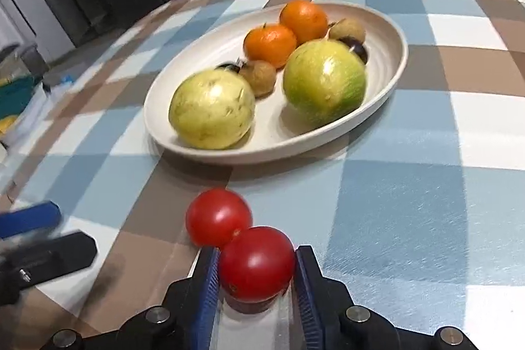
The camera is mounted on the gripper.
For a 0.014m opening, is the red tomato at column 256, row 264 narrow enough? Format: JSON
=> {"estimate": false}
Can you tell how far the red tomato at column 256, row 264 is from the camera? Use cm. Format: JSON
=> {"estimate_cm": 11.0}
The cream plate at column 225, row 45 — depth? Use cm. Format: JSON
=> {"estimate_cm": 28.1}
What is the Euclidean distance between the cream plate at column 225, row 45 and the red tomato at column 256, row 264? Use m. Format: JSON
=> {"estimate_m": 0.235}
